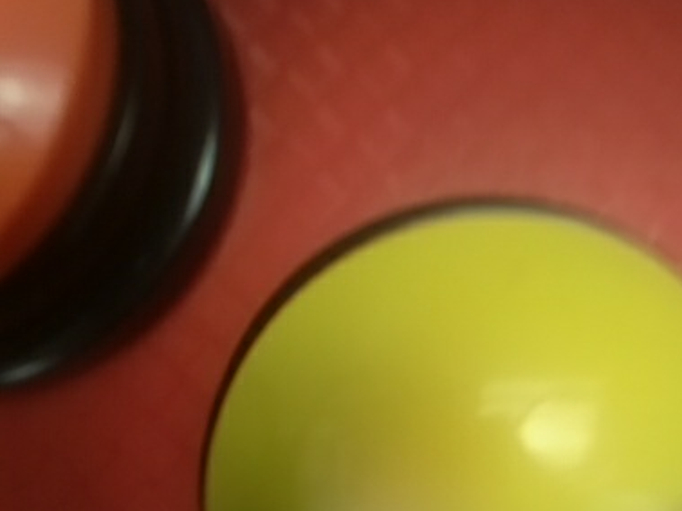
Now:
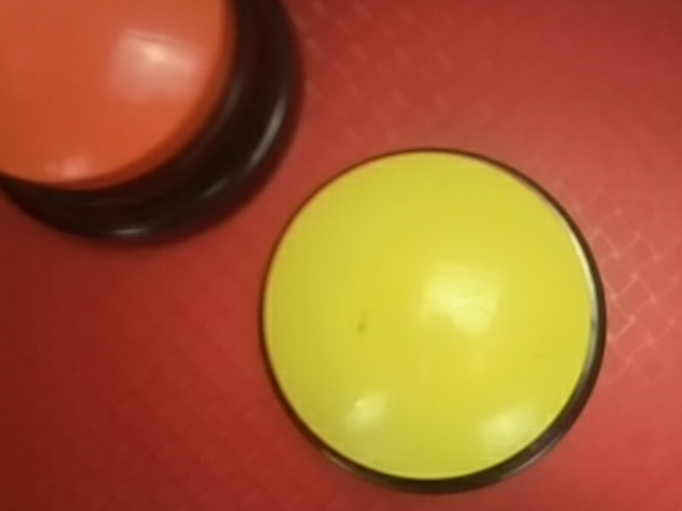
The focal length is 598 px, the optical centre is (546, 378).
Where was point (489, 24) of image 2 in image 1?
[524, 4]
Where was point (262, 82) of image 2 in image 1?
[176, 114]
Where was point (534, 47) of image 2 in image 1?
[593, 34]
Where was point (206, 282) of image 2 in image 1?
[122, 438]
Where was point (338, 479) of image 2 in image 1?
out of view
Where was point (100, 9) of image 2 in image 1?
out of view
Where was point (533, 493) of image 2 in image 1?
out of view
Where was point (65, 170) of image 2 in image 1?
out of view
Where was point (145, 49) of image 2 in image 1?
out of view
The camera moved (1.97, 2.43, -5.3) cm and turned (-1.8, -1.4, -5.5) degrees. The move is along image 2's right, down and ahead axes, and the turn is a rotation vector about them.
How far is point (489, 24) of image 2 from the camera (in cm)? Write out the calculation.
In image 1: (524, 4)
Lens distortion: too large to triangulate
Depth by eye ≈ 15.1 cm
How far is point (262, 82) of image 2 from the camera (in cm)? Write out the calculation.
In image 1: (176, 114)
Lens distortion: too large to triangulate
Depth by eye ≈ 13.1 cm
